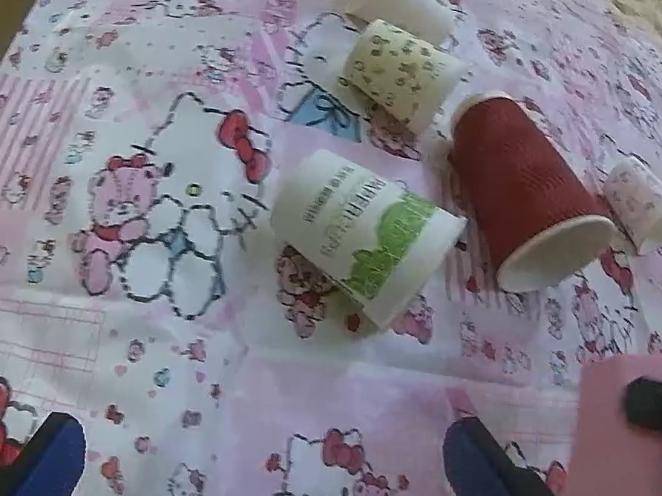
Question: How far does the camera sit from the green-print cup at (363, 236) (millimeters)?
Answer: Around 201 millimeters.

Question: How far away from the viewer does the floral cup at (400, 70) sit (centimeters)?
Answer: Around 26.2 centimeters.

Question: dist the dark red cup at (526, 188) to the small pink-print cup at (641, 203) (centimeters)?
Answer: Around 17.8 centimeters.

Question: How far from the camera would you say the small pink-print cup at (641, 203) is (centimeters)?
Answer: Around 28.6 centimeters.

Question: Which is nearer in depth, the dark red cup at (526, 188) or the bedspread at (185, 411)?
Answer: The bedspread.

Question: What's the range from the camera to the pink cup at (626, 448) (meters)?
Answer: Around 0.122 meters.

